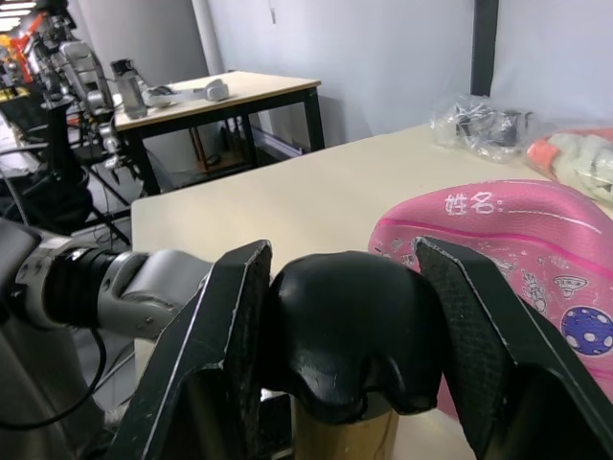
| camera range to point (593, 162) | 50.4 centimetres |
| nearer of point (560, 163) and point (332, 257) | point (332, 257) |
| nearest pick (point (129, 130), point (579, 319)) | point (579, 319) |
| measured distance point (579, 319) to point (593, 162) | 41.2 centimetres |
